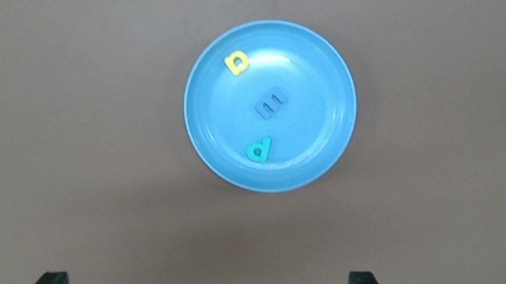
Tell me the distance between the camera and the blue plate.
A) 55.7 centimetres
B) 27.8 centimetres
A) 55.7 centimetres
the blue plate how wide
A) 9.2 centimetres
B) 2.0 centimetres
C) 4.3 centimetres
D) 19.8 centimetres
D) 19.8 centimetres
